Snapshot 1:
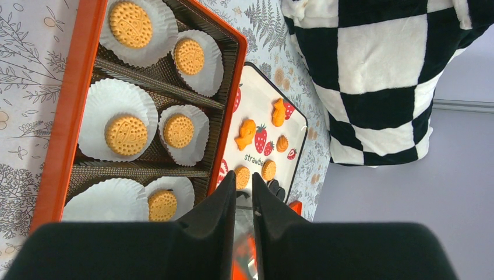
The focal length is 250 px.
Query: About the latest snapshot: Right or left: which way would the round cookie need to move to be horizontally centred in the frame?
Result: right
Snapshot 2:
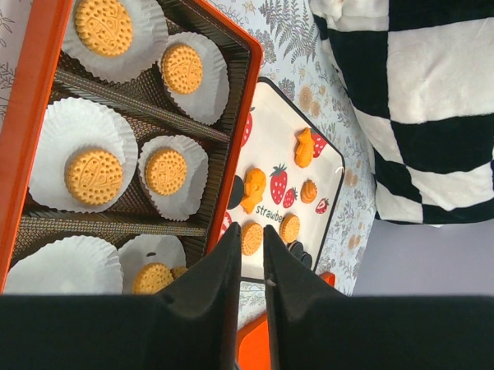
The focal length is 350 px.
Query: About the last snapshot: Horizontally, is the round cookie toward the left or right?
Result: left
